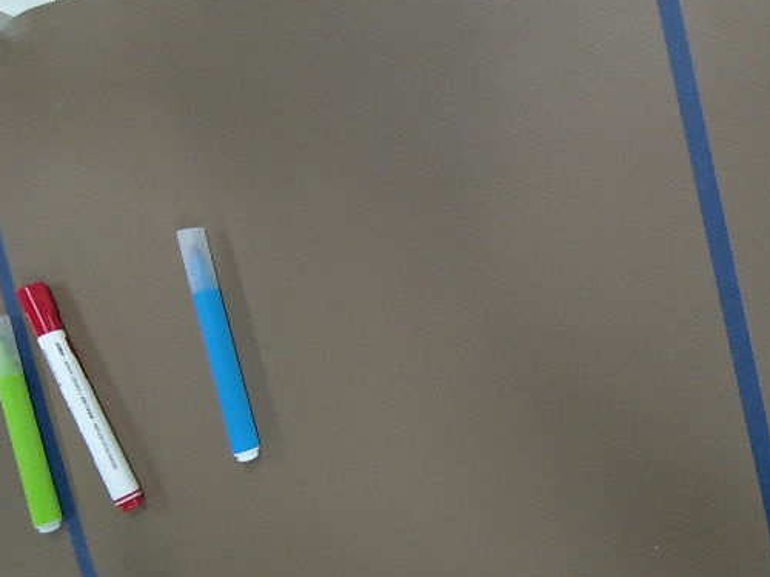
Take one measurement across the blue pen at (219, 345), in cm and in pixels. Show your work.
Real span ≈ 13.3 cm
Endpoints: (189, 227), (249, 460)
Apparent span = √((249 - 189)² + (460 - 227)²) = 241 px
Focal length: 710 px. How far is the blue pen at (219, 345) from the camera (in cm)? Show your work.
Distance from the camera = focal length × real span / apparent span = 710 × 13.3 / 241 = 39.2 cm
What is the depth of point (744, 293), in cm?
35.0
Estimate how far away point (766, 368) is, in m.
0.352
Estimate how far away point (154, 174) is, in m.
0.403
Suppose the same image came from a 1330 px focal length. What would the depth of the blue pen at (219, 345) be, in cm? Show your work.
Distance from the camera = focal length × real span / apparent span = 1330 × 13.3 / 241 = 73.4 cm
